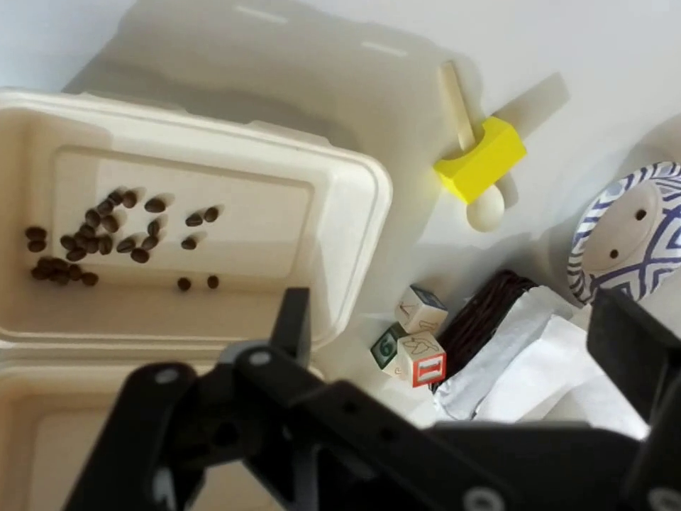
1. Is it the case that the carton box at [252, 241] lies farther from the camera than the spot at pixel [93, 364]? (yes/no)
Yes
